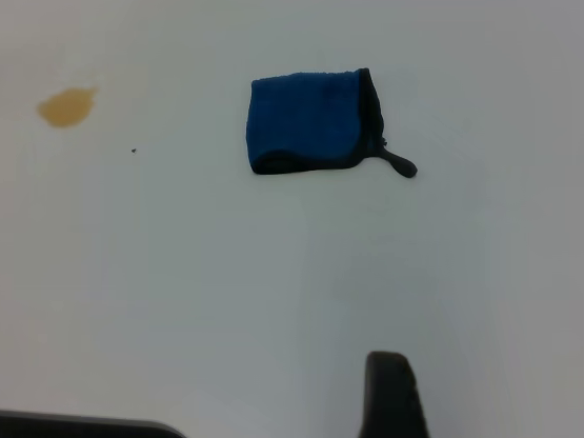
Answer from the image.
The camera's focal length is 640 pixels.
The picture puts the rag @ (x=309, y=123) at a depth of 592 mm.
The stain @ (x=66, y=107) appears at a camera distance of 629 mm.
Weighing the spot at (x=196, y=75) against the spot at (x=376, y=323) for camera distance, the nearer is the spot at (x=376, y=323).
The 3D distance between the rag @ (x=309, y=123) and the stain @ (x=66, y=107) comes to 242 mm.
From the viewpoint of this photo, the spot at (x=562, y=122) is 601 mm away.
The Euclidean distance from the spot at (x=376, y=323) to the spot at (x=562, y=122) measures 269 mm.
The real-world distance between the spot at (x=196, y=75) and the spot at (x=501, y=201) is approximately 318 mm.
